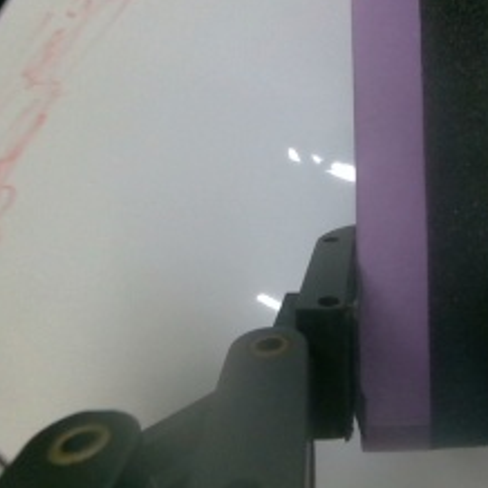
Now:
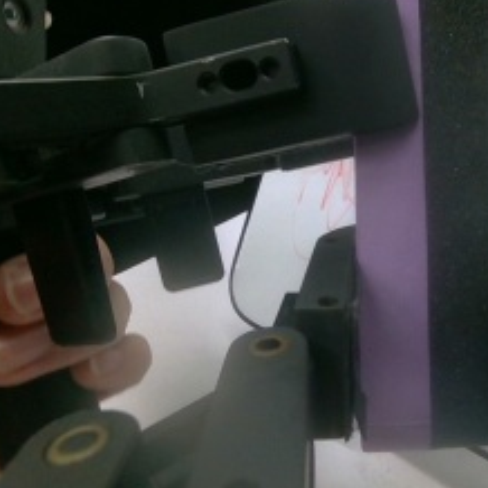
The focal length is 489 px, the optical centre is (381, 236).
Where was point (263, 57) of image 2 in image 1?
moved
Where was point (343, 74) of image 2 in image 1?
out of view
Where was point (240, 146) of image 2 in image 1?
moved
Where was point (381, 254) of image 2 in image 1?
moved
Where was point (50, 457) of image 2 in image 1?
on the gripper
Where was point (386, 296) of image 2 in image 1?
moved
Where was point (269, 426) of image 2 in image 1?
on the gripper
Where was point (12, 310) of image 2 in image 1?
out of view
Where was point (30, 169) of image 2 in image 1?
out of view
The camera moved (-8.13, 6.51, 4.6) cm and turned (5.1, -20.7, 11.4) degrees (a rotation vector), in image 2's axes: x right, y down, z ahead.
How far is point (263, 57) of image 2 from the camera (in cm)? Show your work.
In image 1: it moved, so can't triangulate
Estimated depth ≈ 7.7 cm
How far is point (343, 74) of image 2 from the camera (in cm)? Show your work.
In image 1: out of view, so can't triangulate
Estimated depth ≈ 8.1 cm
